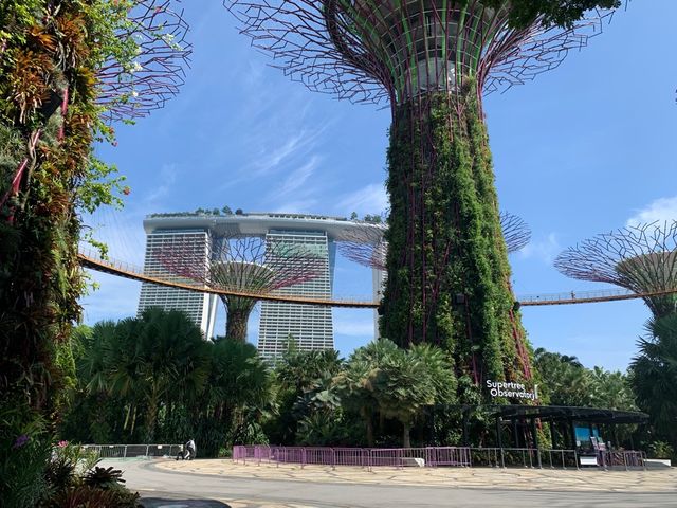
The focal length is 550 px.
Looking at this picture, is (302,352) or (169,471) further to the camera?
(302,352)

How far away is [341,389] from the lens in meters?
29.5

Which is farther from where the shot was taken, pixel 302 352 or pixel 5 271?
pixel 302 352

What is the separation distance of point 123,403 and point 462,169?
95.5ft

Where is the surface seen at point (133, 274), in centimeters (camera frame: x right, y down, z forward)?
(-1698, 171, 4547)

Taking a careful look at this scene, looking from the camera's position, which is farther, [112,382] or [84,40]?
[112,382]

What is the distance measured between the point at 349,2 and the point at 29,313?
3533 centimetres

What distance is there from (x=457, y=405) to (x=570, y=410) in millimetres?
5706

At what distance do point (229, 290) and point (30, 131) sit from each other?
4185 cm

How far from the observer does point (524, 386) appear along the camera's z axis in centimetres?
3562

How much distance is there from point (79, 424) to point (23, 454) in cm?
3620

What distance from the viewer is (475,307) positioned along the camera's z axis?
36.8m

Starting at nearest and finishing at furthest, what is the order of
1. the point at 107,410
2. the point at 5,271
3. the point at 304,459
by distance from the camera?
the point at 5,271, the point at 304,459, the point at 107,410

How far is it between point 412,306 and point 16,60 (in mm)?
32712

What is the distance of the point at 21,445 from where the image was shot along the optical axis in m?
6.22

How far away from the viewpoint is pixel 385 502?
39.8 feet

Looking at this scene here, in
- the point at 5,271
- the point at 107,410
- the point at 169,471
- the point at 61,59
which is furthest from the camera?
the point at 107,410

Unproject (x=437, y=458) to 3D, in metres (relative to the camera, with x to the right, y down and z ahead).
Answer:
(5.08, 10.52, 28.17)

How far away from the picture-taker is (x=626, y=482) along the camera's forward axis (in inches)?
733

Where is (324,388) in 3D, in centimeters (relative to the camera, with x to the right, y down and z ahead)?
(-94, 890, 3619)

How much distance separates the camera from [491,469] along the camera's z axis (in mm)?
25391

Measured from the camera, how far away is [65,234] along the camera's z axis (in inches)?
330

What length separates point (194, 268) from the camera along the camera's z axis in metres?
48.6
